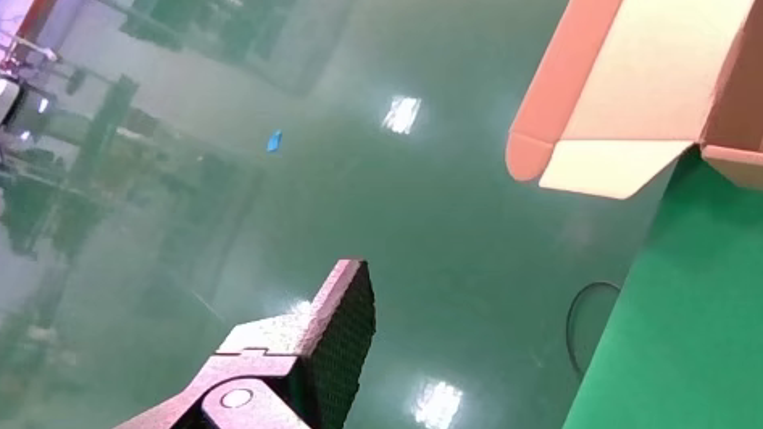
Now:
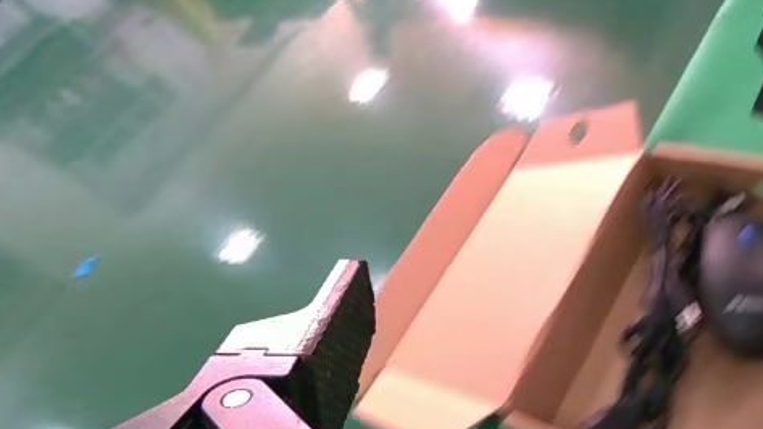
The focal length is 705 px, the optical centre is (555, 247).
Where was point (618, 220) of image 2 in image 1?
out of view
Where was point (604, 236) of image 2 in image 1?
out of view
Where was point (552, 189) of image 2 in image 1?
out of view
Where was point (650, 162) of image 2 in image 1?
out of view
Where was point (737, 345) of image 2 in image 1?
out of view
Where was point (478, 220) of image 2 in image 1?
out of view
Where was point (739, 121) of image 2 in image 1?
out of view
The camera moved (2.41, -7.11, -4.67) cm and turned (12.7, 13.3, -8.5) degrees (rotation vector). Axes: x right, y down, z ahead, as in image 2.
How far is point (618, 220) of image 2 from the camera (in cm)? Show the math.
In image 1: out of view, so can't triangulate
Depth by eye: about 53.4 cm
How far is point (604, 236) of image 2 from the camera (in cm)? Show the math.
In image 1: out of view, so can't triangulate
Depth by eye: about 52.4 cm
